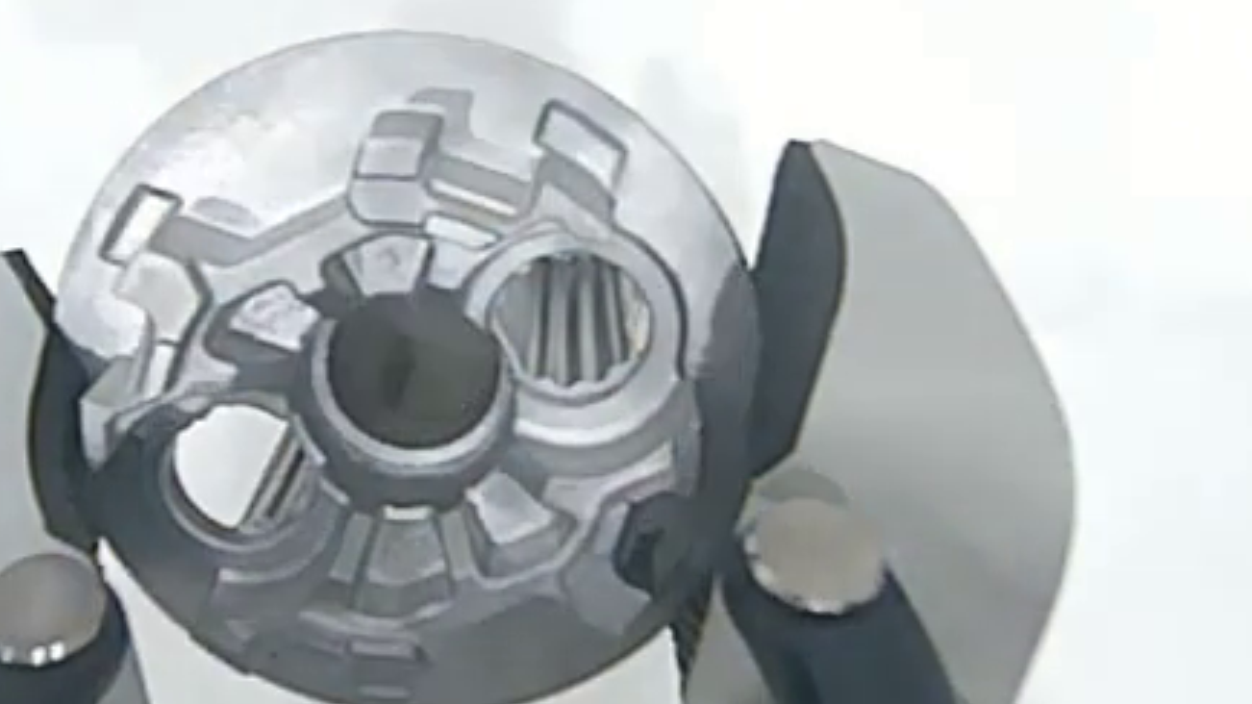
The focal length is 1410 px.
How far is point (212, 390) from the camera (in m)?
0.106
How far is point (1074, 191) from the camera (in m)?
0.163
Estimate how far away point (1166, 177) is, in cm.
16.1
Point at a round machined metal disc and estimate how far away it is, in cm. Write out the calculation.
Pixel: (411, 327)
Opposite edges: (84, 440), (751, 305)
Span in pixels = √((751 - 84)² + (440 - 305)²) = 681 px
Real span ≈ 5.1 cm
Depth = focal length · real span / span in pixels = 1410 · 5.1 / 681 = 10.6 cm
